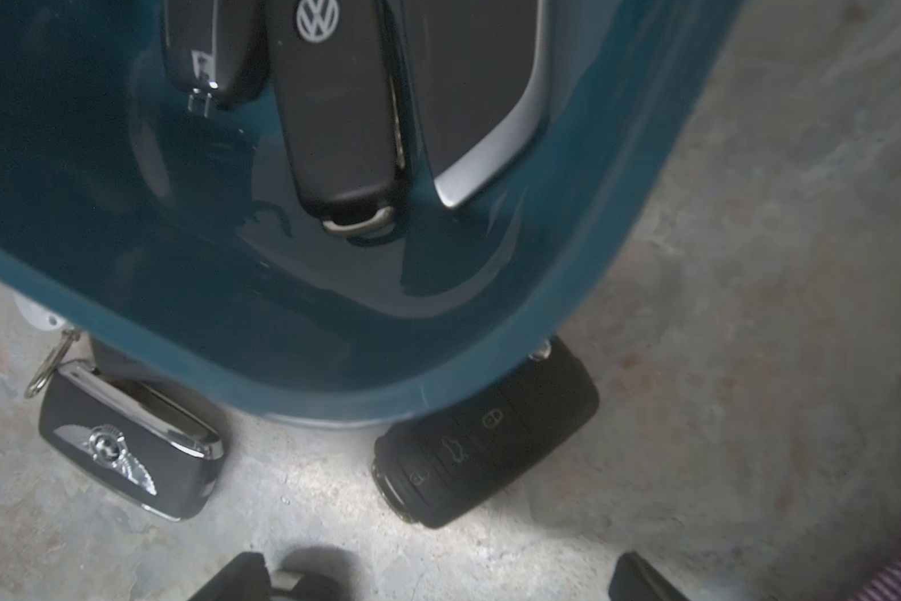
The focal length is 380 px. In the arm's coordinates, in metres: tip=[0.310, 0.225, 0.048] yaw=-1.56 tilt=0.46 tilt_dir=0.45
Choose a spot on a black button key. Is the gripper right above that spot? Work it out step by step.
Black button key: pixel (488, 437)
Where the gripper would land: (453, 526)
Offset right in the image ≈ 0.010 m
Offset up in the image ≈ 0.027 m
Image right, in the arm's axes = (cos(yaw), sin(yaw)) = (cos(-1.56), sin(-1.56)) = (0.011, -1.000)
Image up, in the arm's axes = (-sin(yaw), cos(yaw)) = (1.000, 0.011)
Move = offset right · image right + offset up · image up = 0.010 · (0.011, -1.000) + 0.027 · (1.000, 0.011) = (0.027, -0.010) m
New position = tip + move = (0.310, 0.225) + (0.027, -0.010) = (0.337, 0.215) m
Distance to move = √(0.027² + (-0.010)²) = 0.029 m
Lined up (within 0.02 m)? 0.029 ≥ 0.02, so no
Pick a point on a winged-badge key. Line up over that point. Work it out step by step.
Winged-badge key: pixel (129, 444)
Where the gripper would land: (453, 526)
Offset right in the image ≈ -0.113 m
Offset up in the image ≈ 0.017 m
Image right, in the arm's axes = (cos(yaw), sin(yaw)) = (cos(-1.56), sin(-1.56)) = (0.011, -1.000)
Image up, in the arm's axes = (-sin(yaw), cos(yaw)) = (1.000, 0.011)
Move = offset right · image right + offset up · image up = -0.113 · (0.011, -1.000) + 0.017 · (1.000, 0.011) = (0.016, 0.113) m
New position = tip + move = (0.310, 0.225) + (0.016, 0.113) = (0.326, 0.338) m
Distance to move = √(0.016² + 0.113²) = 0.114 m
Lined up before the move (within 0.02 m)? 0.114 ≥ 0.02, so no
